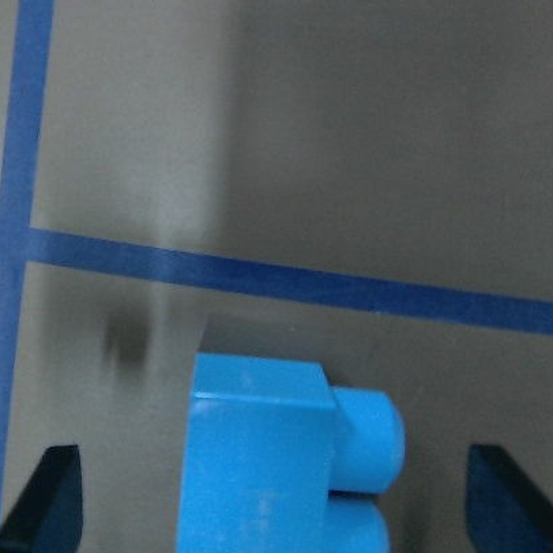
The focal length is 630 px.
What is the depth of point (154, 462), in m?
0.193
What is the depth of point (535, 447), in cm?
19.1
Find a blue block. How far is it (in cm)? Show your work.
Pixel: (275, 437)
Edge pixels: (186, 452), (398, 470)
Size in the image = sqrt((398 - 186)^2 + (470 - 452)^2) = 213 px
Real size ≈ 5.6 cm
Depth = focal length * real size / size in the image = 630 * 5.6 / 213 = 16.6 cm
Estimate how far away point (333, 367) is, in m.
0.189
